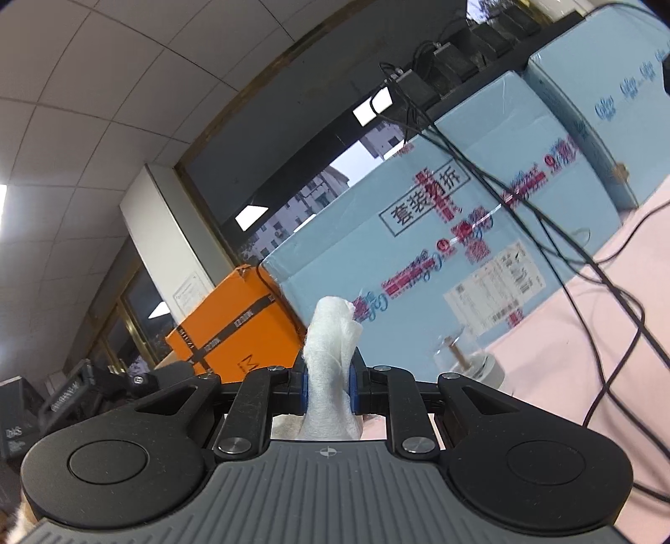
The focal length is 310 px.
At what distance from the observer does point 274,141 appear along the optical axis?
3.229 metres

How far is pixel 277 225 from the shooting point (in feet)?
12.756

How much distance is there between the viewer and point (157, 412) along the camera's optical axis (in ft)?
0.225

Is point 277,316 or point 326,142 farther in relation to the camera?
point 326,142

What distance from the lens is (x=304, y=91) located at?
271.6 cm

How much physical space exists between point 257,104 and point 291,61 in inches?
20.71

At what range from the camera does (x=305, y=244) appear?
0.445 m

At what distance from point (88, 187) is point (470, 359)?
2.714 m

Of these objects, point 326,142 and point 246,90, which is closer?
point 246,90

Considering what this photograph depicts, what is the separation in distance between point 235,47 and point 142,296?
108.39 inches

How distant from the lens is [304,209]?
3.819m

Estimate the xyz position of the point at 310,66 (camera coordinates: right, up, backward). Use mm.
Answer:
(-137, 1975, -2408)

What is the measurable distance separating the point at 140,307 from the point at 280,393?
3.754 meters

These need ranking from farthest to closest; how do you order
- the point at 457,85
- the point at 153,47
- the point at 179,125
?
the point at 179,125
the point at 153,47
the point at 457,85

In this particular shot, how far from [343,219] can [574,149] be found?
36.9 cm

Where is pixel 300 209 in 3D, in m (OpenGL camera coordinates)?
(-0.320, 0.870, -3.826)

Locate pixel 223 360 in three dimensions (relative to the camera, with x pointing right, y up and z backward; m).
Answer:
(-0.164, -0.129, -0.475)

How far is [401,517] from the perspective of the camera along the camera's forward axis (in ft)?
0.123

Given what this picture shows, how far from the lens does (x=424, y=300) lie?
1.329 ft

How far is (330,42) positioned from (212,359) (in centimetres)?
284.1

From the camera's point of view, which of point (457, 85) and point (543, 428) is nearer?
point (543, 428)

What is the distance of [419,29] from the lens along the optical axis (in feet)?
8.220

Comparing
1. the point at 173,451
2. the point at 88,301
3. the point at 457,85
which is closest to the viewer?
the point at 173,451
